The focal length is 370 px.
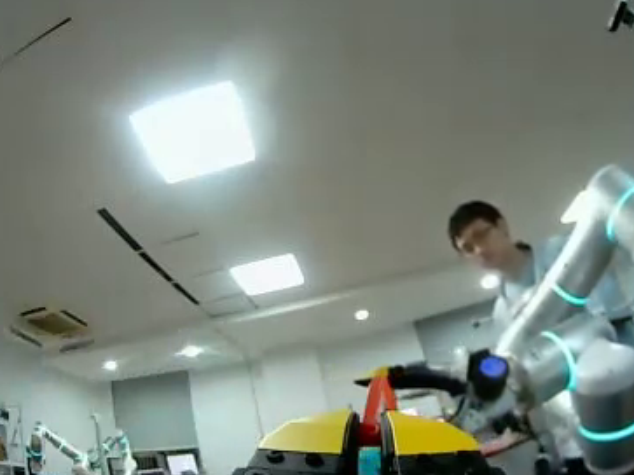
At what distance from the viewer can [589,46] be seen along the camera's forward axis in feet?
5.546

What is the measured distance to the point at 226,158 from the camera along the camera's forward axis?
6.834 feet

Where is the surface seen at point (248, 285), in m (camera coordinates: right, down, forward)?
(-0.663, 0.455, 3.516)

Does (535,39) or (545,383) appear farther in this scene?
(535,39)

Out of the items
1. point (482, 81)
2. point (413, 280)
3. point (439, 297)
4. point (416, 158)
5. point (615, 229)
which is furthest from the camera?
point (439, 297)

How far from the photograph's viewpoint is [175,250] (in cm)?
283.4

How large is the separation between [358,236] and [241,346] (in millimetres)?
2356

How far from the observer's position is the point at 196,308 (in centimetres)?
375.3

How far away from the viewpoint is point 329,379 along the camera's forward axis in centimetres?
465.9

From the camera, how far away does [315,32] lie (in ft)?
5.163

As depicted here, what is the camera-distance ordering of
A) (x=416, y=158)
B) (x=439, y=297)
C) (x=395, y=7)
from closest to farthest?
(x=395, y=7)
(x=416, y=158)
(x=439, y=297)

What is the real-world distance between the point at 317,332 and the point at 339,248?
1.736m

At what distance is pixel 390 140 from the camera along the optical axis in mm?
2304

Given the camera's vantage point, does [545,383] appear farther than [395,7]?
No

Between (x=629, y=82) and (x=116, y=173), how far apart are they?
12.308ft

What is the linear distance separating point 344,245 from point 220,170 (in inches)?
57.24

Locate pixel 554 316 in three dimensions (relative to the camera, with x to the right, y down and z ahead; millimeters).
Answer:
(457, 154, 600)

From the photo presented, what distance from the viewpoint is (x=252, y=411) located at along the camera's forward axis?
4.622 m

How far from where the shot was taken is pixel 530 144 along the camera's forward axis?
2513 mm

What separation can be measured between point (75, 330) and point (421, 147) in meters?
4.114

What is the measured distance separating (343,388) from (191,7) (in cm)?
450.4

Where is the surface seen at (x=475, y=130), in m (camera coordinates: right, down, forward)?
(1.072, -0.759, 2.312)

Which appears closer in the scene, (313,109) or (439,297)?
(313,109)
